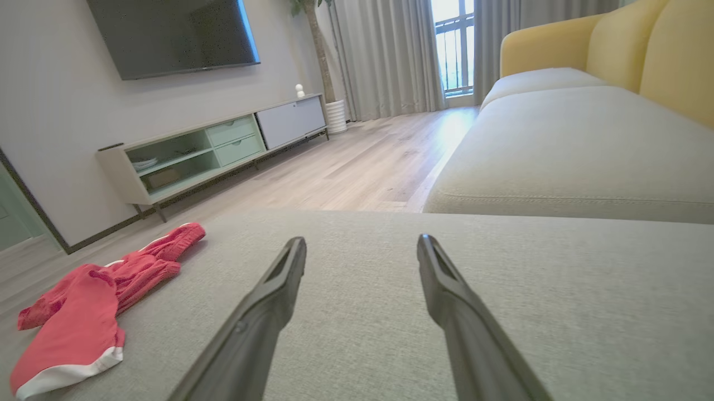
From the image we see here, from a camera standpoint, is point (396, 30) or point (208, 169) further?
point (396, 30)

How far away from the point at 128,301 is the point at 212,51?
250.8 centimetres

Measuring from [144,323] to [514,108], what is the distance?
112.3cm

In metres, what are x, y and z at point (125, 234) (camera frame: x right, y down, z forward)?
(-1.483, 0.074, 1.714)

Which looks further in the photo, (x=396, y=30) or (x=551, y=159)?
(x=396, y=30)

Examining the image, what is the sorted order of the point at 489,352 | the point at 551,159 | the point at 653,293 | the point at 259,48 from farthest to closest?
the point at 259,48
the point at 551,159
the point at 653,293
the point at 489,352

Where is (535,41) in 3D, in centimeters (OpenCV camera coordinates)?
(135.5, -139.0, 203.1)

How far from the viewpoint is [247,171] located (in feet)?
8.308

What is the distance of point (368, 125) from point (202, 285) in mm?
3420

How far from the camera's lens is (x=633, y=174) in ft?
1.355

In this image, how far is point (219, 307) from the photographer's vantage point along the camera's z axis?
288 mm

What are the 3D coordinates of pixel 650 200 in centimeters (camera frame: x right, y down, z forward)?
(42.4, -3.3, 37.9)

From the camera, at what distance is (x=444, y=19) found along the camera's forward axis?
304.8 cm

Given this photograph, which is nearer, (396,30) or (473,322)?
(473,322)

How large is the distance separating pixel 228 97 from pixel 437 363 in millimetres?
2778

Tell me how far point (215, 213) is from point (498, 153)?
1.656 meters

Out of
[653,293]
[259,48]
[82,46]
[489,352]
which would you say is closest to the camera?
[489,352]

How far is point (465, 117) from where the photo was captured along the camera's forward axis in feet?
8.922

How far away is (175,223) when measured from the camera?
67.96 inches

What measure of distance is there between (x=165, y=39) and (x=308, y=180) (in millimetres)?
1419

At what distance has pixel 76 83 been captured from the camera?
1.554 m

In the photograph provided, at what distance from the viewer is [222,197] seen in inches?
78.59

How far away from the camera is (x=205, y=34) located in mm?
2092
